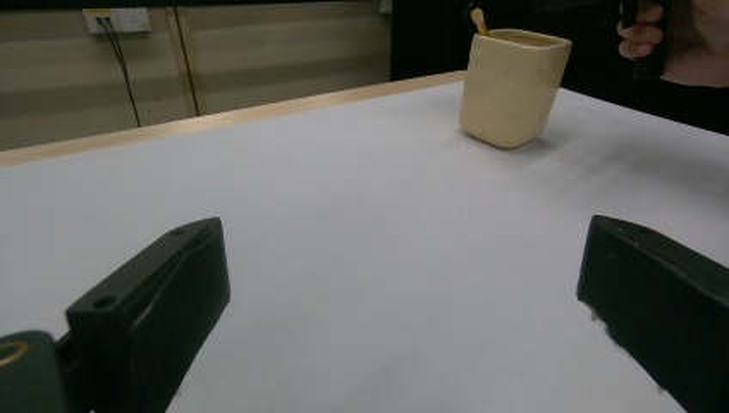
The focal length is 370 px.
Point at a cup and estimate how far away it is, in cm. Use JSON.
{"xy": [518, 61], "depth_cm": 36.3}
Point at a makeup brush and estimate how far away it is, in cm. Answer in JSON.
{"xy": [482, 21], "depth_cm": 38.2}
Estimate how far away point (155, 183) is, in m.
0.330
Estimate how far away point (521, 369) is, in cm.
19.9
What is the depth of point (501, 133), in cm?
40.6
